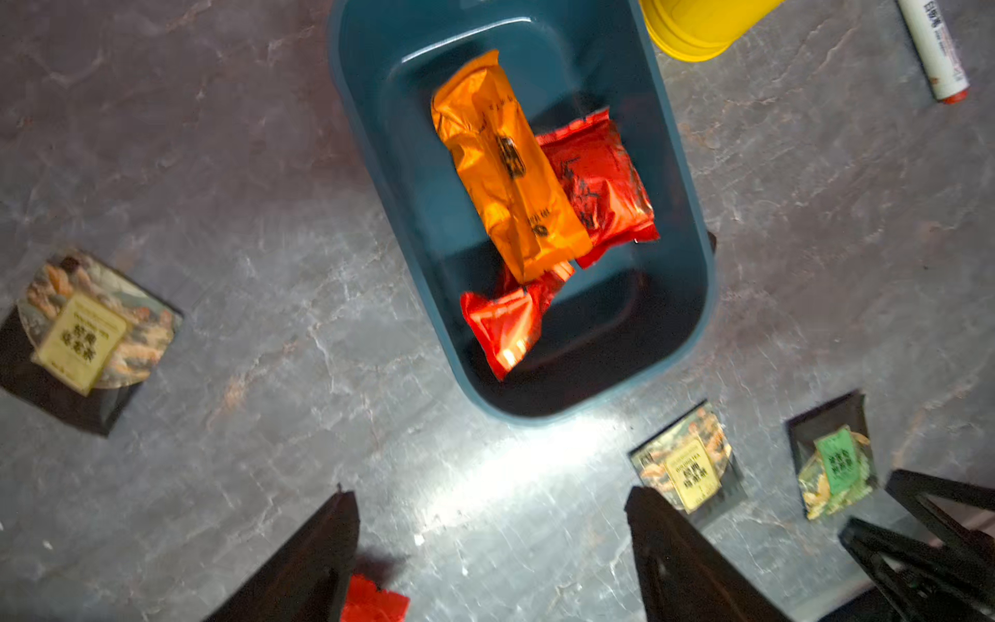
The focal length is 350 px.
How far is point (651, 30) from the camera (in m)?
0.25
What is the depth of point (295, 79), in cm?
22.4
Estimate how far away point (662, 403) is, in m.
0.28
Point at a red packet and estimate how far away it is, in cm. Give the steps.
Location: (585, 152)
Endpoints: (571, 122), (618, 244)
Apparent span = √((618 - 571)² + (244 - 122)²) = 131 px
Physical span ≈ 8.0 cm
Distance from the camera = focal length · physical span / apparent span = 350 · 8.0 / 131 = 21.4 cm
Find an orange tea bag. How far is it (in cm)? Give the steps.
Location: (537, 231)
Endpoints: (457, 72), (553, 265)
Apparent span = √((553 - 457)² + (265 - 72)²) = 216 px
Physical span ≈ 12.5 cm
Distance from the camera = focal length · physical span / apparent span = 350 · 12.5 / 216 = 20.3 cm
